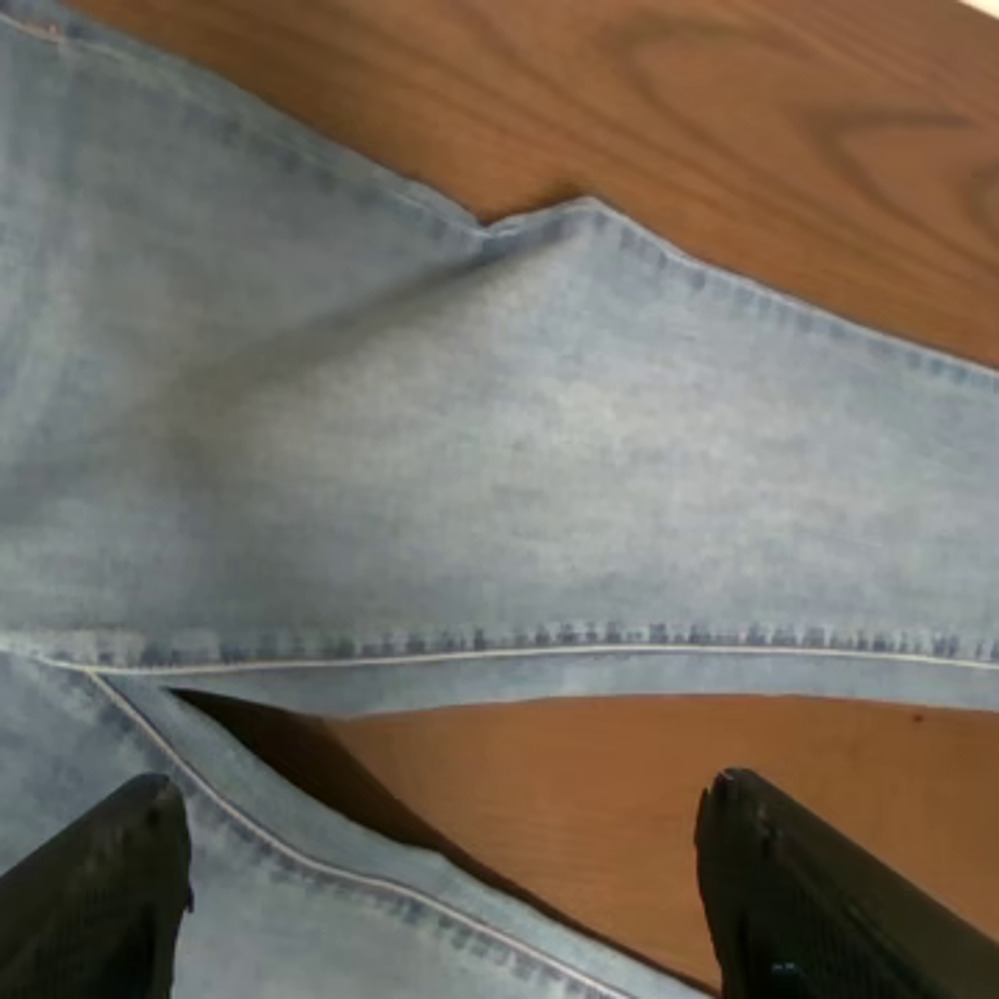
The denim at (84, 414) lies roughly 10.4 inches from the fingertips.
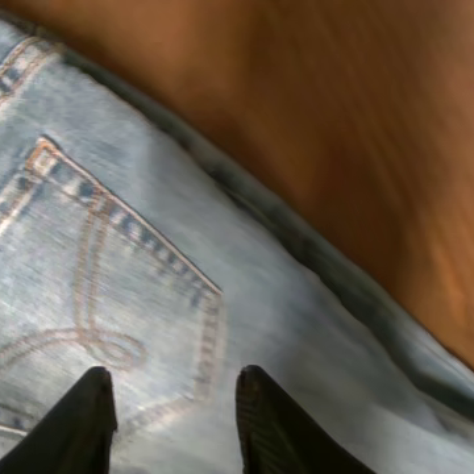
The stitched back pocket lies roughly 4.6 inches from the fingertips.
